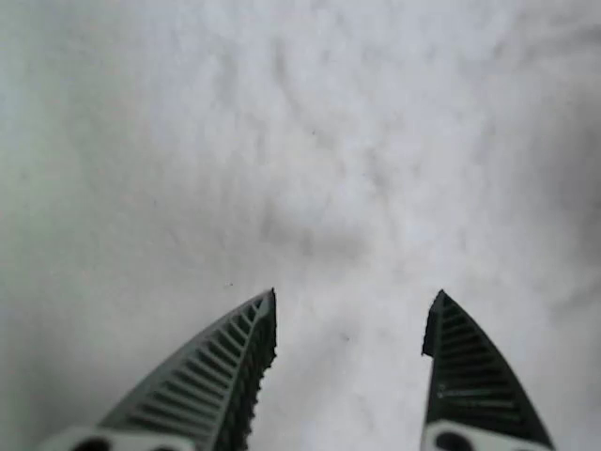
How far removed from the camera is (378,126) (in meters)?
0.151

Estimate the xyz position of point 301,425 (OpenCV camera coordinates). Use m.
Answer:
(0.000, 0.075, 0.161)

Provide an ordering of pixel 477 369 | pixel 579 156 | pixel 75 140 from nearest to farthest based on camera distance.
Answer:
1. pixel 477 369
2. pixel 579 156
3. pixel 75 140

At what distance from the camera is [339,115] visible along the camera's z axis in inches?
6.01

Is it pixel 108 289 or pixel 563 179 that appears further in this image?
pixel 108 289

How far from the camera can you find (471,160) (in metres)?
0.148

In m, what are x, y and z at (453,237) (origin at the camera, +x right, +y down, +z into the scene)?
(0.053, 0.004, 0.150)

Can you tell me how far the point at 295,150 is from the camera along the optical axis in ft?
0.510

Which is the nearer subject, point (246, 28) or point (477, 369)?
point (477, 369)

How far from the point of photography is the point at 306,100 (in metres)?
0.154

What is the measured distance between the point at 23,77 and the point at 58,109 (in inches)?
0.78

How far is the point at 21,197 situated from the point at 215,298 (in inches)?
3.51

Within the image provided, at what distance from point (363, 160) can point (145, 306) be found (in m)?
0.101

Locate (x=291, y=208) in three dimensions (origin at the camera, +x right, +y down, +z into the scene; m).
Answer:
(-0.004, -0.007, 0.157)

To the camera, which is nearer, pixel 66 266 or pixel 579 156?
pixel 579 156

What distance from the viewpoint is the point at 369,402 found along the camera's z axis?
15.7 centimetres

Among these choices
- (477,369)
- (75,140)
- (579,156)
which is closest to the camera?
(477,369)

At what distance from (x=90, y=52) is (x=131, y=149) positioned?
0.041 m

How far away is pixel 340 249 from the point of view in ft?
0.510

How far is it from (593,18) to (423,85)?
0.058 m

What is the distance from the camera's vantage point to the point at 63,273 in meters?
0.170

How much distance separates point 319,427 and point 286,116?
117 millimetres

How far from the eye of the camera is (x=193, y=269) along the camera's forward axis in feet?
0.535
